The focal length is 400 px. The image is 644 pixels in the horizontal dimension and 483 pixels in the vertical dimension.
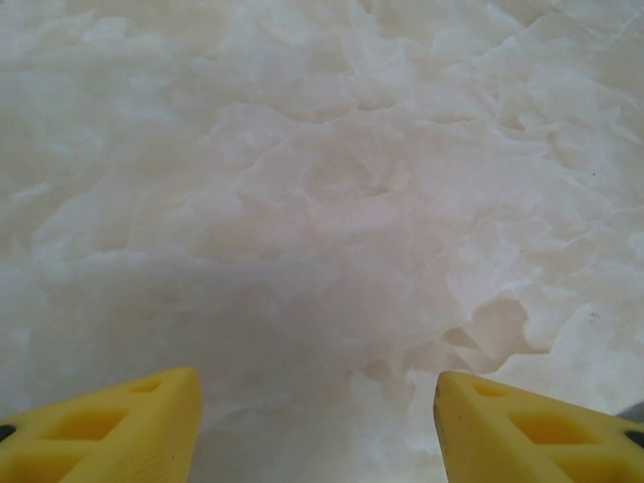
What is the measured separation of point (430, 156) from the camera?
0.610ft

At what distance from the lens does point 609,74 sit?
225mm

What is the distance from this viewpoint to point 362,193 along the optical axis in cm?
17.4

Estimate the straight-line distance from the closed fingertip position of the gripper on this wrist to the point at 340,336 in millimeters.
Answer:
58

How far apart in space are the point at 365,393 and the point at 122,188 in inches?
4.87

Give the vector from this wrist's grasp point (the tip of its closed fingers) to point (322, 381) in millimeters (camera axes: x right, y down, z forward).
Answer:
(2, 16, 51)

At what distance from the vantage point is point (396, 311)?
0.16 m

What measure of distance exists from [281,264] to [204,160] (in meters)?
0.06

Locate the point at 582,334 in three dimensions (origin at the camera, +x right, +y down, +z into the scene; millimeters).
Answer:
(114, 38, 167)

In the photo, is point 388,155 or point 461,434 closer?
point 461,434

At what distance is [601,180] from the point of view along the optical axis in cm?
19.8

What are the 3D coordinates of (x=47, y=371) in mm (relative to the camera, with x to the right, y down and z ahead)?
(-90, 43, 132)

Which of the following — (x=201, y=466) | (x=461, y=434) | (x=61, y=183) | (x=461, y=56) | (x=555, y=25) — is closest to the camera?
(x=461, y=434)

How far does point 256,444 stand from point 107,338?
0.06 meters

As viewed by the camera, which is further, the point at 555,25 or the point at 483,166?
the point at 555,25

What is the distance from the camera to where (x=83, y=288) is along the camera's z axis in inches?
5.62

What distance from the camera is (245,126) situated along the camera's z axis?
176 mm

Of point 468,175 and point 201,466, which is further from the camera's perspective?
point 468,175

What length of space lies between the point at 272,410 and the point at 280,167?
0.10 meters

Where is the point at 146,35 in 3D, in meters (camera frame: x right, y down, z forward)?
(-0.079, -0.098, 0.184)

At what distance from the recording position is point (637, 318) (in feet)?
0.57

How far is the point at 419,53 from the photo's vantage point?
0.680ft

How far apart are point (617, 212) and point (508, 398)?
0.17 m

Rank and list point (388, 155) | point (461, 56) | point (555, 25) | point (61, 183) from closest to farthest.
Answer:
point (61, 183) → point (388, 155) → point (461, 56) → point (555, 25)

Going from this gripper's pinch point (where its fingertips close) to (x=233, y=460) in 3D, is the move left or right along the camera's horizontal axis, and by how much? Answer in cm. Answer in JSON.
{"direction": "left", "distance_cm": 2.8}

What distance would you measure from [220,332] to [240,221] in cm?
4.4

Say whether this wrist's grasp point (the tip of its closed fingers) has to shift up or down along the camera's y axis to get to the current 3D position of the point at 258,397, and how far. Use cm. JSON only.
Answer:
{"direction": "down", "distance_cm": 2.0}
